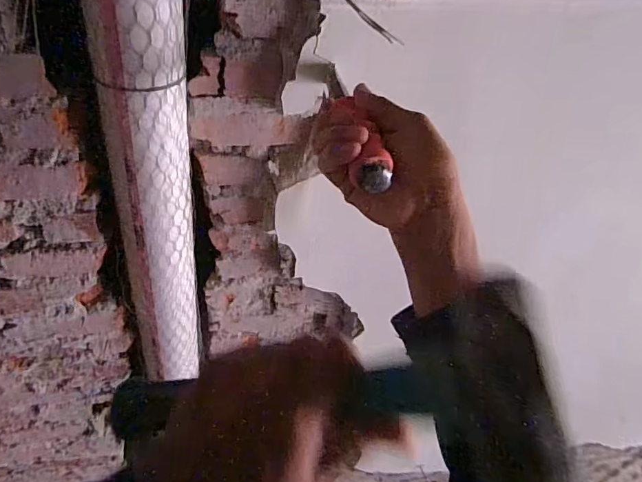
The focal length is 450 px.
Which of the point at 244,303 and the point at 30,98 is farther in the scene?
the point at 244,303

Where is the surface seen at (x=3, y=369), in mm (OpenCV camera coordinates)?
(-484, 195, 646)

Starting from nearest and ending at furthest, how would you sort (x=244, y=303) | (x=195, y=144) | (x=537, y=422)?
1. (x=195, y=144)
2. (x=244, y=303)
3. (x=537, y=422)

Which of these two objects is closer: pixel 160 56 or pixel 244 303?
pixel 160 56

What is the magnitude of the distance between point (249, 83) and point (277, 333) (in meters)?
0.443

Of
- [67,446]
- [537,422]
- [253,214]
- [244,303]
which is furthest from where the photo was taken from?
[537,422]

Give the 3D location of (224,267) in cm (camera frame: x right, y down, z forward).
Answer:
(-13.9, 3.7, 63.8)

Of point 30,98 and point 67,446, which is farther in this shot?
point 67,446

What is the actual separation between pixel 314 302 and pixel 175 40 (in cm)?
45.3

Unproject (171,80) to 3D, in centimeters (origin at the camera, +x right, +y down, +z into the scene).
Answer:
(-14.4, -15.4, 41.9)

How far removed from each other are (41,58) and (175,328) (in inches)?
15.45

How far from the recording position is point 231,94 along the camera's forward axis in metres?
0.468

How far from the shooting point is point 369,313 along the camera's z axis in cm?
75.6

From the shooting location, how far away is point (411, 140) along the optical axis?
0.350 m

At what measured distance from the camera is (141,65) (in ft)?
1.278

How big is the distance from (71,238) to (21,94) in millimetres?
182

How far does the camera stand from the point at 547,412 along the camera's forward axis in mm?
2167

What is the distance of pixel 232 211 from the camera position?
569 millimetres

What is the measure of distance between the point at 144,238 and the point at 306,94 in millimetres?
255

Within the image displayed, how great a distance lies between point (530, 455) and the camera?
2.222 meters

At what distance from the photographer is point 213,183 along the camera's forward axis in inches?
21.30

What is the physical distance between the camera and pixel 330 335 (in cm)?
79.0

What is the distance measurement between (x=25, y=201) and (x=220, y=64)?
0.265 m
